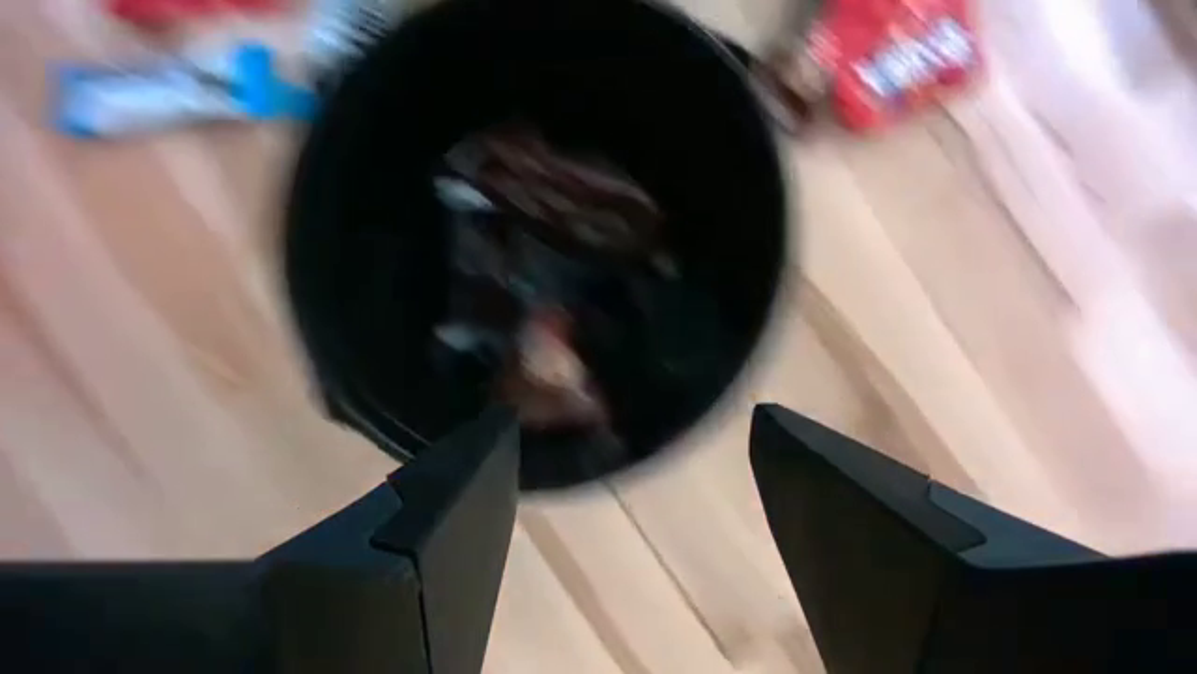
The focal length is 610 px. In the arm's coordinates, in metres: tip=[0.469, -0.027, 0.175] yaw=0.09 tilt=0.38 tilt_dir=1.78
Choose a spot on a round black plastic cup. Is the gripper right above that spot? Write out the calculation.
Round black plastic cup: pixel (605, 72)
Where the gripper would land: (639, 387)
Offset right in the image ≈ -0.012 m
Offset up in the image ≈ 0.109 m
Image right, in the arm's axes = (cos(yaw), sin(yaw)) = (cos(0.09), sin(0.09)) = (0.996, 0.090)
Image up, in the arm's axes = (-sin(yaw), cos(yaw)) = (-0.090, 0.996)
Move = offset right × image right + offset up × image up = -0.012 × (0.996, 0.090) + 0.109 × (-0.090, 0.996) = (-0.022, 0.107) m
Goal = tip + move = (0.469, -0.027) + (-0.022, 0.107) = (0.447, 0.080) m
Length of the move = √((-0.022)² + 0.107²) = 0.109 m
Lined up (within 0.02 m)? 0.109 ≥ 0.02, so no
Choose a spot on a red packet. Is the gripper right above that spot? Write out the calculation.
Red packet: pixel (894, 49)
Where the gripper would land: (639, 387)
Offset right in the image ≈ 0.115 m
Offset up in the image ≈ 0.148 m
Image right, in the arm's axes = (cos(yaw), sin(yaw)) = (cos(0.09), sin(0.09)) = (0.996, 0.090)
Image up, in the arm's axes = (-sin(yaw), cos(yaw)) = (-0.090, 0.996)
Move = offset right × image right + offset up × image up = 0.115 × (0.996, 0.090) + 0.148 × (-0.090, 0.996) = (0.101, 0.158) m
Goal = tip + move = (0.469, -0.027) + (0.101, 0.158) = (0.570, 0.131) m
Length of the move = √(0.101² + 0.158²) = 0.188 m
Lined up (within 0.02 m)? 0.188 ≥ 0.02, so no
